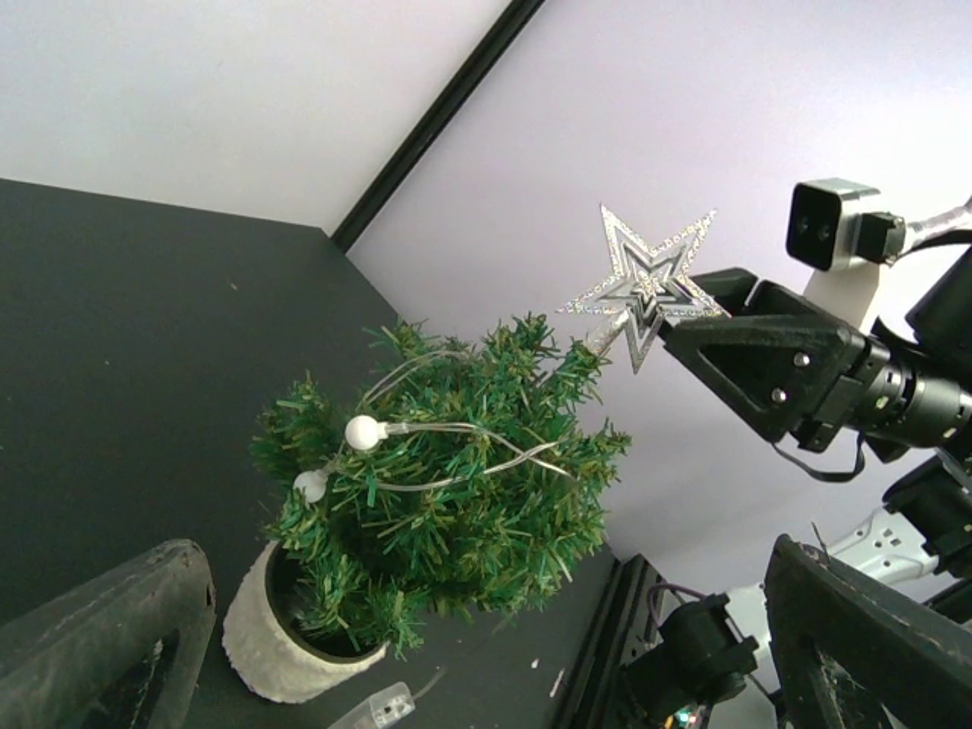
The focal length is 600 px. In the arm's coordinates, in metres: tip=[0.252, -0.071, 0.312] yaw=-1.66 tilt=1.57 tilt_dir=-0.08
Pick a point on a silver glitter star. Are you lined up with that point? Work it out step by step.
Silver glitter star: pixel (646, 281)
Going straight down, the gripper lands: below the image
Offset right in the image ≈ 0.071 m
Offset up in the image ≈ 0.222 m
Image right, in the arm's axes = (cos(yaw), sin(yaw)) = (cos(-1.66), sin(-1.66)) = (-0.089, -0.996)
Image up, in the arm's axes = (-sin(yaw), cos(yaw)) = (0.996, -0.089)
Move = offset right × image right + offset up × image up = 0.071 × (-0.089, -0.996) + 0.222 × (0.996, -0.089) = (0.215, -0.090) m
Goal = tip + move = (0.252, -0.071) + (0.215, -0.090) = (0.467, -0.161) m
Distance to move = √(0.215² + (-0.090)²) = 0.233 m
Lined up (within 0.02 m)? 0.233 ≥ 0.02, so no
